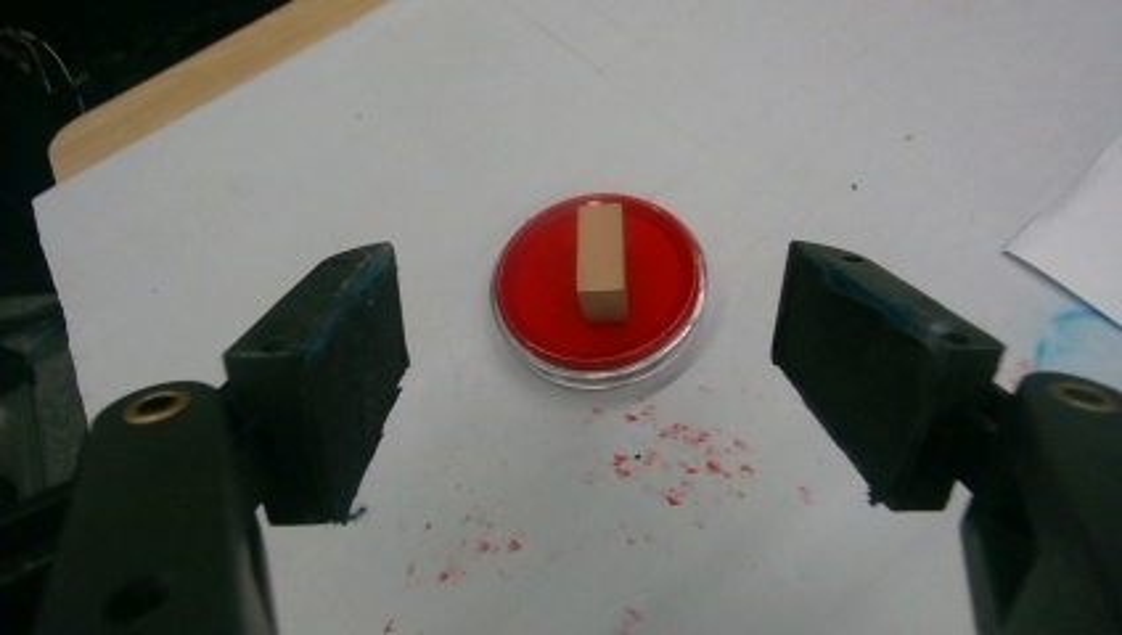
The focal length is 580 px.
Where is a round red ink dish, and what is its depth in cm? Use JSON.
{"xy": [586, 355], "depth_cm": 19.7}
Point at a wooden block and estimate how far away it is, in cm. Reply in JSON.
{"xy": [602, 260], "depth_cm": 18.8}
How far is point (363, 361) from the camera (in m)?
0.09
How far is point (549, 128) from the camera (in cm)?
27.6
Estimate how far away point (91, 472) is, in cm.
6.1
